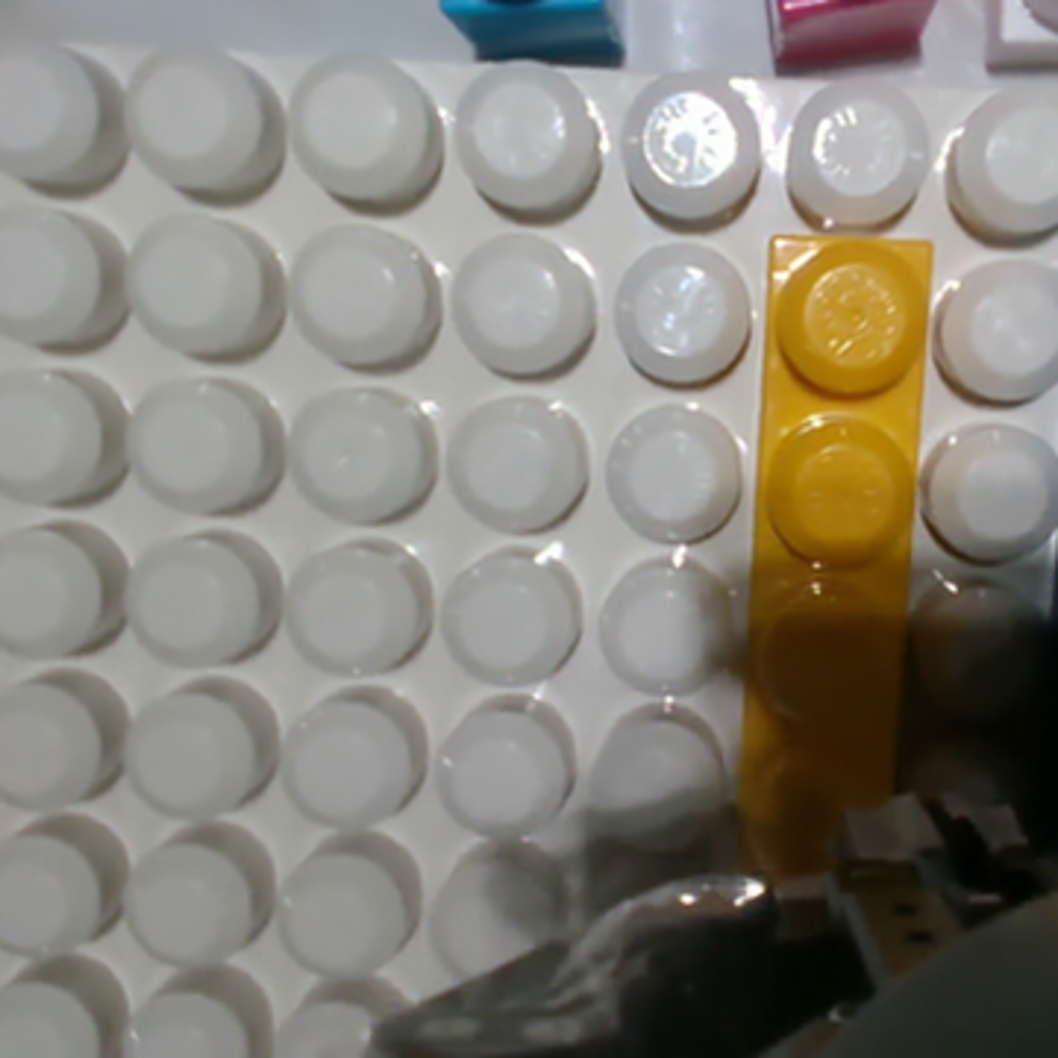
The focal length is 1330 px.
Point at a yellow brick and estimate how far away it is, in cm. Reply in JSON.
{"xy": [847, 283], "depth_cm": 24.4}
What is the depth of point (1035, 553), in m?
0.272
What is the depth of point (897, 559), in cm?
25.8
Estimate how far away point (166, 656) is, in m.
0.270
